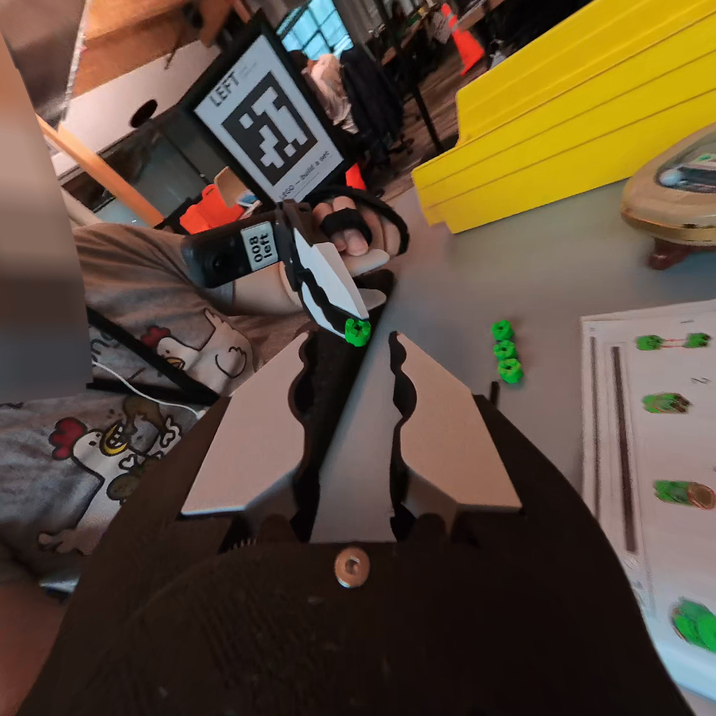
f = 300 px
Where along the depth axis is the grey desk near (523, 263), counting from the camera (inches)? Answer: about 11.7 inches
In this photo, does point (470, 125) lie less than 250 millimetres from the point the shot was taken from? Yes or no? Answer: no
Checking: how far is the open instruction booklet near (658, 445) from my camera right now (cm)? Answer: about 15.7 centimetres
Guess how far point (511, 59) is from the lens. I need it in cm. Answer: about 38.5 centimetres
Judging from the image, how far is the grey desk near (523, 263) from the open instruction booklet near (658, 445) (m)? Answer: about 0.198 metres
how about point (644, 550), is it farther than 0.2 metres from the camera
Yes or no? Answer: no
